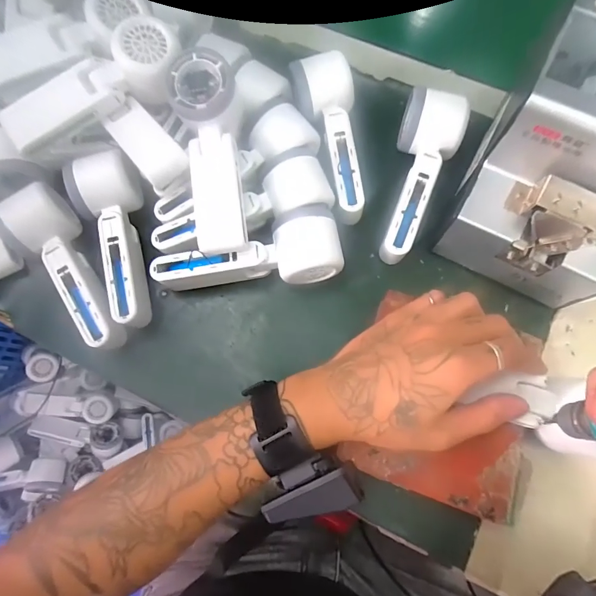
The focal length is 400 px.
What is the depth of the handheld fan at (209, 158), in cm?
35.2
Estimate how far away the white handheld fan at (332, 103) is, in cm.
38.1
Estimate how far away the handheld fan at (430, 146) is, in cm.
36.6
